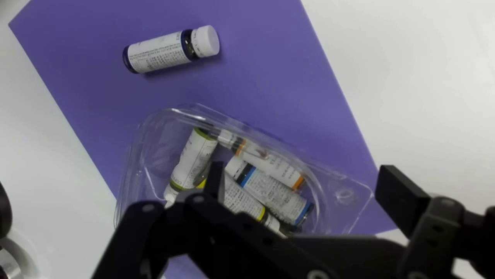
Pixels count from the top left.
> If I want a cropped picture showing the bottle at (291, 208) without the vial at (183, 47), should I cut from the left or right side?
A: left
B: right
A
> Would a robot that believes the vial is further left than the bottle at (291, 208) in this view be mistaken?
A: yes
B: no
B
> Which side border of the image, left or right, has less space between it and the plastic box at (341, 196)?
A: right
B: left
A
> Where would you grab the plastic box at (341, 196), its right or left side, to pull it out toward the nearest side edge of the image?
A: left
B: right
B
